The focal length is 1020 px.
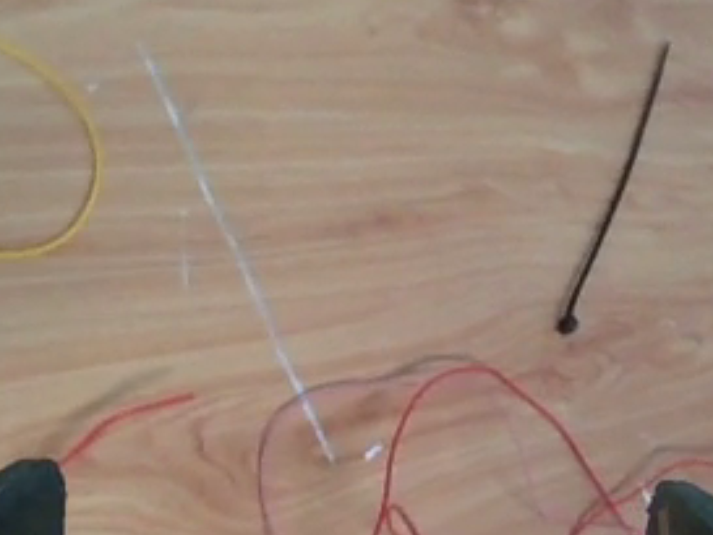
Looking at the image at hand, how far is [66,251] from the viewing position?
33.1 cm

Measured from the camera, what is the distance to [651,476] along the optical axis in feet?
1.511

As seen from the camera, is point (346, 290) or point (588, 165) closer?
point (346, 290)

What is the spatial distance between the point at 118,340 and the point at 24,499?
201 millimetres

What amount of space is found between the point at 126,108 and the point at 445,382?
160 mm

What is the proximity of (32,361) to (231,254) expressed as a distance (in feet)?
0.286

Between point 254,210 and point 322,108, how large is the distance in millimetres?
66

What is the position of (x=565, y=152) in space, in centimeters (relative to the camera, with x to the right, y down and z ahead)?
(10.4, -5.7, 51.8)

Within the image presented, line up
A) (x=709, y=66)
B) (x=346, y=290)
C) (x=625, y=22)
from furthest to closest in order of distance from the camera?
(x=709, y=66) → (x=625, y=22) → (x=346, y=290)

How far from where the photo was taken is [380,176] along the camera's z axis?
43.1 centimetres

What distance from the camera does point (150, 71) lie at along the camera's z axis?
0.381 metres

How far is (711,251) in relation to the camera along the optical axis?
564 millimetres

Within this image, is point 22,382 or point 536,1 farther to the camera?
point 536,1

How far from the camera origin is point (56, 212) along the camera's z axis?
334 mm

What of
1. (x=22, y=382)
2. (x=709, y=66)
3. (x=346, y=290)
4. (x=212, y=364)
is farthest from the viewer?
(x=709, y=66)

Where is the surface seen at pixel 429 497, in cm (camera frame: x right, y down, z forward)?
(2.7, 8.6, 37.8)

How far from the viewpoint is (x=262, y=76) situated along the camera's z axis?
1.357 feet

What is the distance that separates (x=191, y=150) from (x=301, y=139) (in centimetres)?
5.2

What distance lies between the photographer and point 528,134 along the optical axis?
0.506 meters

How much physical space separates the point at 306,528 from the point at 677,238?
0.299 meters

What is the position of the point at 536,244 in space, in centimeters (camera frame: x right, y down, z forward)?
(8.3, -1.0, 47.5)

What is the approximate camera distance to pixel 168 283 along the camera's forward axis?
349 mm

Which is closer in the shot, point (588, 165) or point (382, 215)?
point (382, 215)
